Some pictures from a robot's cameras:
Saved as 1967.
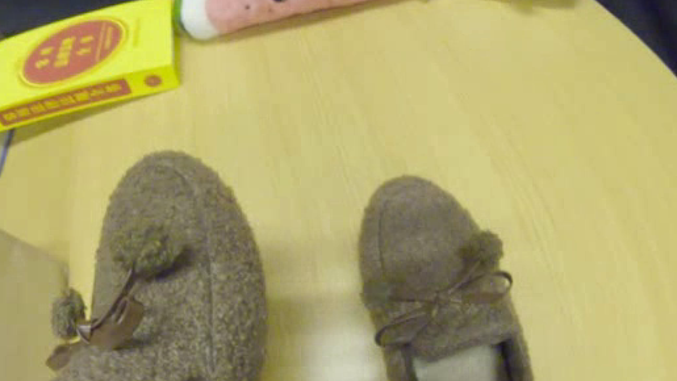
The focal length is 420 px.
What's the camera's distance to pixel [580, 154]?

0.336 m

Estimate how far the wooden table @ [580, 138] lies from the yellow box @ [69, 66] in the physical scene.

0.524 m

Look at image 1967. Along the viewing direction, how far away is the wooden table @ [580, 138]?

0.347 m

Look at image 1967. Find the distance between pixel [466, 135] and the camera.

0.349 m

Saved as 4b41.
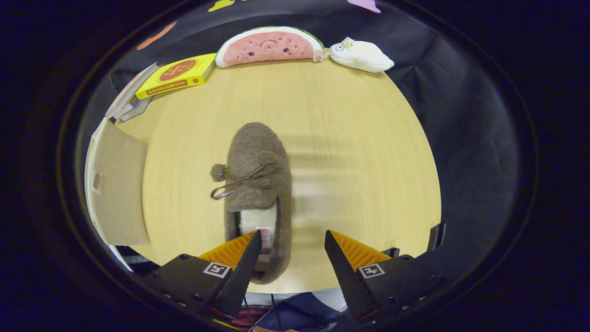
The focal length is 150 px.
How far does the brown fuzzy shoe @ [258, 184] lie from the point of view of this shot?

0.149 m

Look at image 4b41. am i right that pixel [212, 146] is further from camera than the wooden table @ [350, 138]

no

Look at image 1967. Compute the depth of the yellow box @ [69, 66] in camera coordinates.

0.378 m

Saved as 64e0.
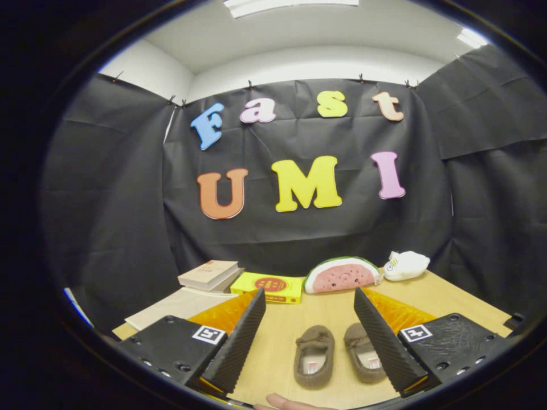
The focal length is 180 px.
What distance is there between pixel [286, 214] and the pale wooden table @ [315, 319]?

0.630 m

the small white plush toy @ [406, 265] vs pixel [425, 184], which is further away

pixel [425, 184]

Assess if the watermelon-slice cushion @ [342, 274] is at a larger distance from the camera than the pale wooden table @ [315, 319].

yes

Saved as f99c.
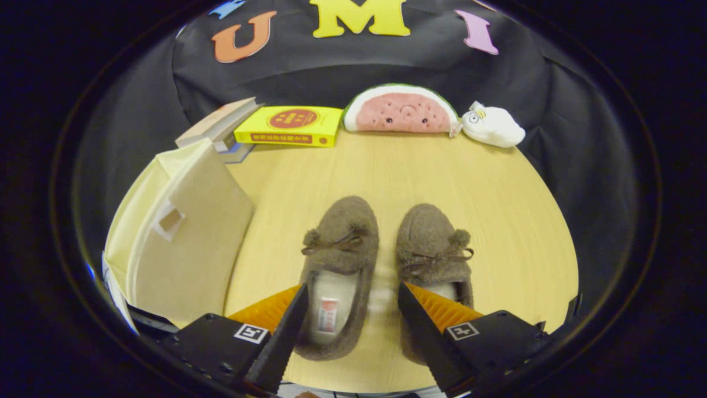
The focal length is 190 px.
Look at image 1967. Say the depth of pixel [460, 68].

0.403 m

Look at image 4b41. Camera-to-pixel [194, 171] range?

0.206 m

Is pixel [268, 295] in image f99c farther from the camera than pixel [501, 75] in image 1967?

no

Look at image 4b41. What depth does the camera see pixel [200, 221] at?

0.182 m

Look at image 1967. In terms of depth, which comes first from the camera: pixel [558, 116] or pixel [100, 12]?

pixel [558, 116]

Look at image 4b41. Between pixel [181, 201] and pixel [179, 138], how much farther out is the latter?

0.033 m

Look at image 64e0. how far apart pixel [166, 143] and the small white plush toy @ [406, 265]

1.631 m

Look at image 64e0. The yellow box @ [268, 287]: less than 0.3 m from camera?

no

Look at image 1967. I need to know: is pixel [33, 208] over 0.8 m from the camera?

no

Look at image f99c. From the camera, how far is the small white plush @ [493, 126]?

0.354 m

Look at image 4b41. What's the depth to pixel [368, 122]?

0.279 m

